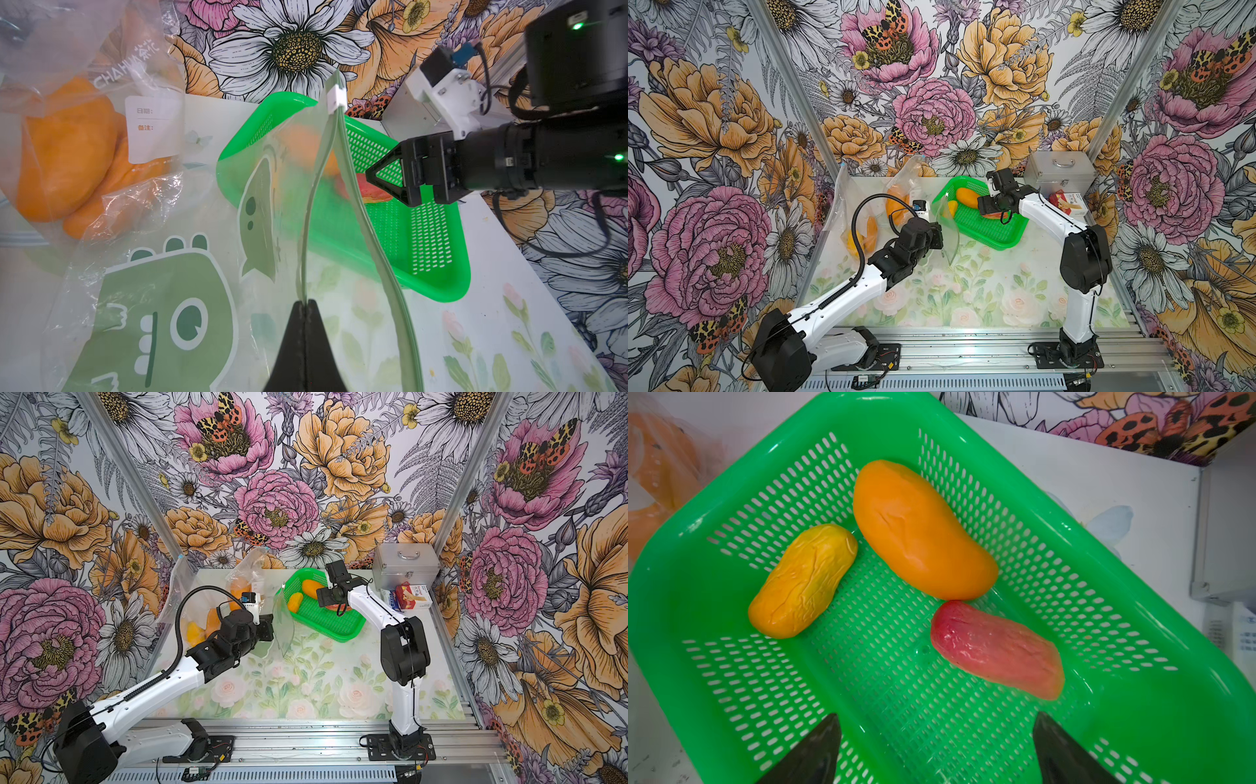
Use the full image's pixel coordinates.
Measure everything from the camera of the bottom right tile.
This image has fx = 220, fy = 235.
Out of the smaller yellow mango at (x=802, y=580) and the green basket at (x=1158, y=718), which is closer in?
The green basket.
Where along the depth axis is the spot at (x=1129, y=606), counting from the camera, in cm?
13 cm.
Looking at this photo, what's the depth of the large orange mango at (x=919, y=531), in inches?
7 in.
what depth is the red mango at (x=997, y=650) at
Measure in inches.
7 in.
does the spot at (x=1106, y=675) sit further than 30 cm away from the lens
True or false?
False.
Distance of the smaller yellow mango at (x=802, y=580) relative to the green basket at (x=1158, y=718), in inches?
12 in.
